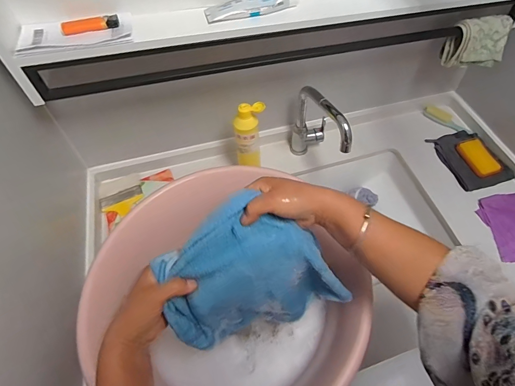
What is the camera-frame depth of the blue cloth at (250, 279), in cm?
45.4
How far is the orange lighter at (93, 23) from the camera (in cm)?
53.6
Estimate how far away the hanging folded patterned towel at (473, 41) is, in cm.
78.4
